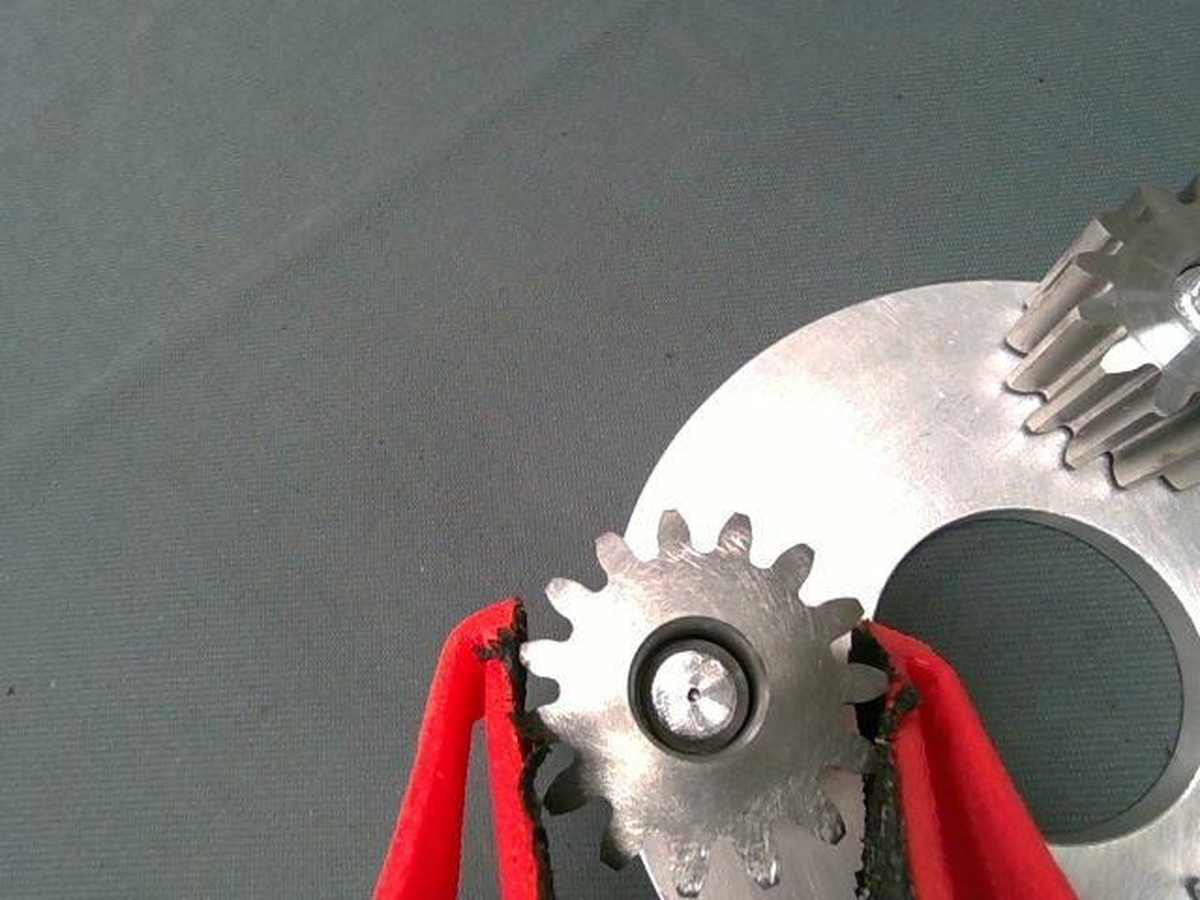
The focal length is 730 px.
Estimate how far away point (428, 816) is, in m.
0.067
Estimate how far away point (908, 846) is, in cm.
6.9
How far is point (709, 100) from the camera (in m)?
0.162
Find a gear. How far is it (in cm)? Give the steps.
Location: (705, 689)
Opposite edges: (541, 728), (879, 673)
Apparent span = √((879 − 541)² + (728 − 673)²) = 342 px
Actual span ≈ 3.8 cm
Distance from the camera = focal length × actual span / apparent span = 730 × 3.8 / 342 = 8.1 cm
